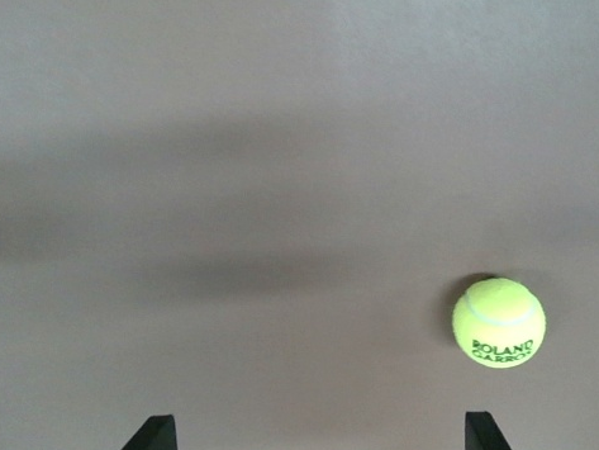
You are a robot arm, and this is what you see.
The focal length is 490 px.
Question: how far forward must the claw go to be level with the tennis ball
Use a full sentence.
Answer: Looking down the gripper's axis, the fingertips are behind the tennis ball by 0.200 meters.

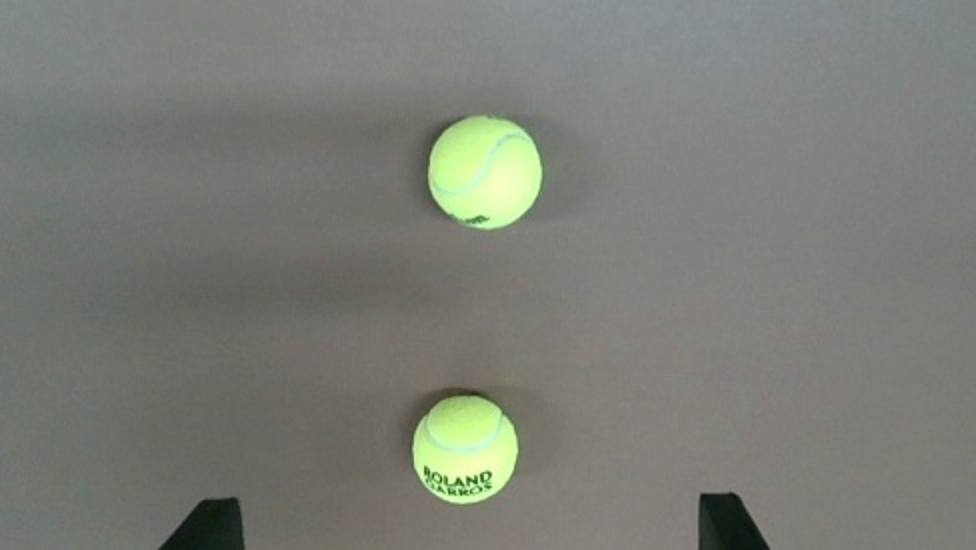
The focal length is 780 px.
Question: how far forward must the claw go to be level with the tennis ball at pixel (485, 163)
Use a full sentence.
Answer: Looking down the gripper's axis, the fingertips are behind the tennis ball at pixel (485, 163) by 0.292 meters.

